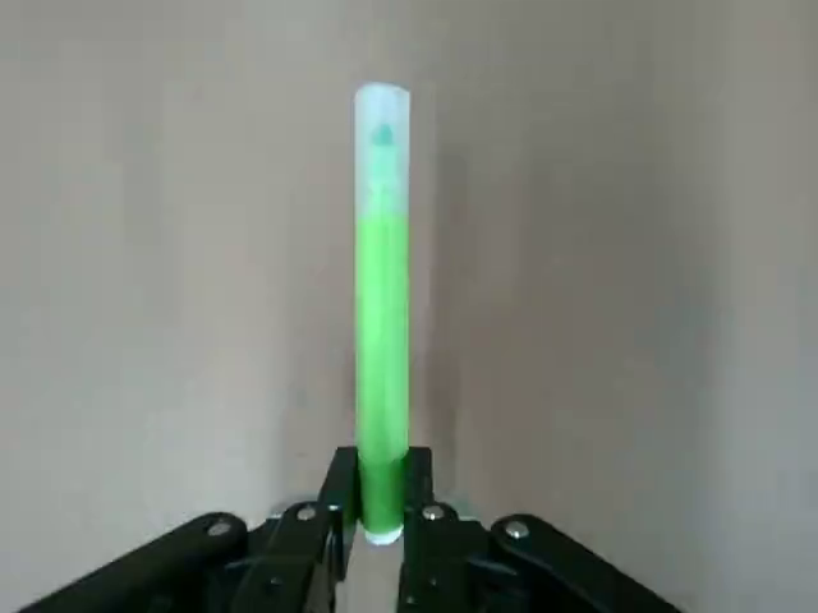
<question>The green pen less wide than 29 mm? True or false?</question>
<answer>true</answer>
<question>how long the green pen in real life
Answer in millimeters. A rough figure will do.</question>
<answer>130 mm</answer>
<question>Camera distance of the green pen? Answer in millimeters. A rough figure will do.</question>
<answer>135 mm</answer>
